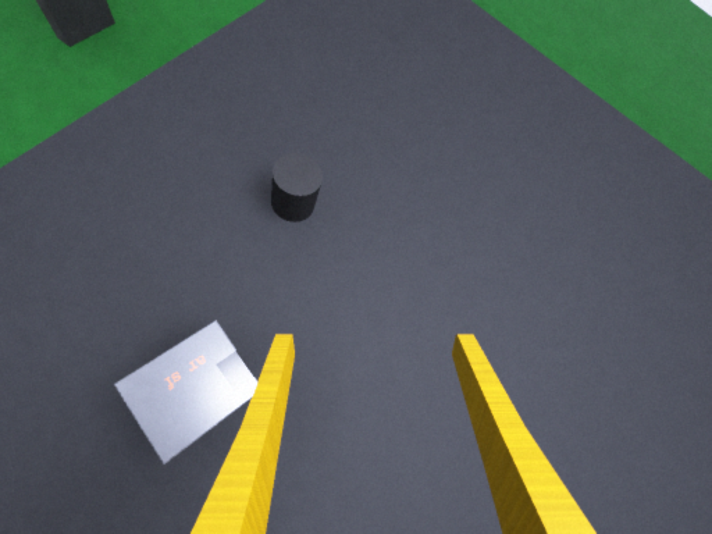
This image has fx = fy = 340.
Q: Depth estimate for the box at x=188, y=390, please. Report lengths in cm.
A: Its depth is about 20.9 cm.
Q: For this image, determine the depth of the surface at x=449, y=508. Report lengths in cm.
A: Depth: 28.0 cm.
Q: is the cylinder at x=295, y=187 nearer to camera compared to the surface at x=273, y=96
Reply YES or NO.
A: YES
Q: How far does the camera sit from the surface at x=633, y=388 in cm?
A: That's 36.9 cm.
